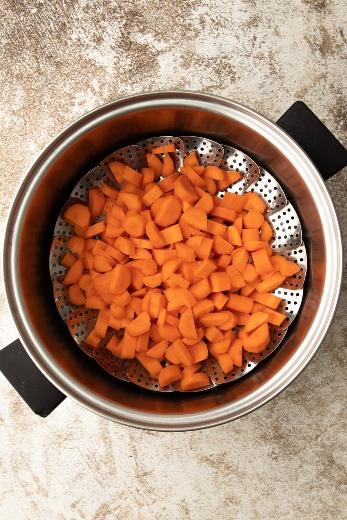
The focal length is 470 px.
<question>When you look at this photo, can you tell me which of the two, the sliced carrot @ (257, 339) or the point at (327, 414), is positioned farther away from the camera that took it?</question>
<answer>The point at (327, 414) lies farther out.</answer>
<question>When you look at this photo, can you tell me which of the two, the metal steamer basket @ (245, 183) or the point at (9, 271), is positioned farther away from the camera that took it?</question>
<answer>The metal steamer basket @ (245, 183) lies farther out.</answer>
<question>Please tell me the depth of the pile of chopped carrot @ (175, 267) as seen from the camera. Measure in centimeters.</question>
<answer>Somewhere near 37.2 cm.</answer>
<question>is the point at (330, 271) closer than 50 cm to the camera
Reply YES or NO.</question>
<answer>YES.</answer>
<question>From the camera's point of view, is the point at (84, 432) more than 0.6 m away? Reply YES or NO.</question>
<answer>NO.</answer>
